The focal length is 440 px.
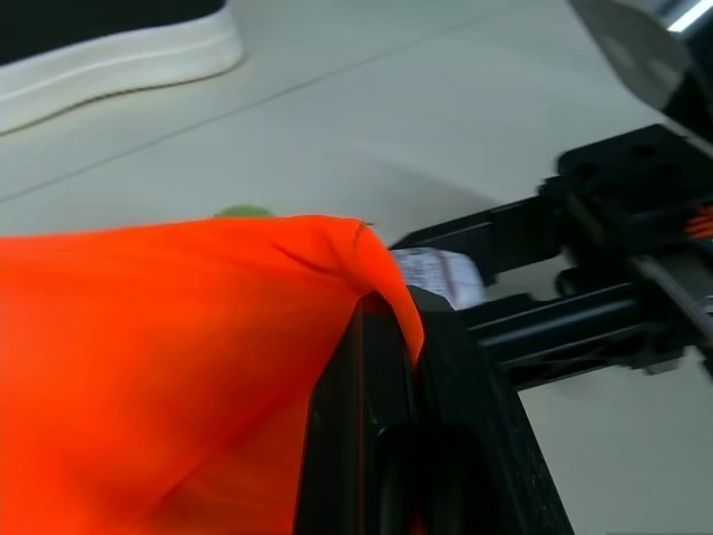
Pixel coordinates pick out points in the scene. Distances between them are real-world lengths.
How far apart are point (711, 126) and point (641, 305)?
41mm

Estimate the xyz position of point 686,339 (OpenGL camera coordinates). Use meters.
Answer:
(0.074, -0.016, -0.097)

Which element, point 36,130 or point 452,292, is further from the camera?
point 36,130

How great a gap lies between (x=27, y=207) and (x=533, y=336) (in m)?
0.27

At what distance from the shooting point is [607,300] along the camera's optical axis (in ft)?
0.33

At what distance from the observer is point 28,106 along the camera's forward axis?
29.0 cm

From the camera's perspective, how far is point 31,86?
28.9 centimetres

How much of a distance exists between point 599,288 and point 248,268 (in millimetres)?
85

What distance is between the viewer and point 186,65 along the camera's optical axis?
0.34 m

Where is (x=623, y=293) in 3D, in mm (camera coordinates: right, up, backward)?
(62, -6, -101)

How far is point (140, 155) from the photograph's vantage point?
0.27 metres

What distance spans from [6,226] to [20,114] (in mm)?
110

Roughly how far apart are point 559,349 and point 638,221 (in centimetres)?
3.7

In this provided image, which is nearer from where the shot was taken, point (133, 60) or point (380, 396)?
point (380, 396)

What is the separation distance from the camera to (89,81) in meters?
0.31

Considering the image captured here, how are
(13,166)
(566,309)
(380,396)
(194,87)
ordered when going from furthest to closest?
(194,87)
(13,166)
(566,309)
(380,396)

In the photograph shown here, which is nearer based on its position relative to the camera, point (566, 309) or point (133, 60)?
point (566, 309)

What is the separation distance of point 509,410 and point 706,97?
62mm

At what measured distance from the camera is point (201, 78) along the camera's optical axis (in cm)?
34.5

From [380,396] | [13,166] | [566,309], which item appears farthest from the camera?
[13,166]

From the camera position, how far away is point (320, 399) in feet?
0.21

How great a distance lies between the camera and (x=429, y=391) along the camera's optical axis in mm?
63

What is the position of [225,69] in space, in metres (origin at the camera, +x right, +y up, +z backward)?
(-0.107, 0.163, -0.354)
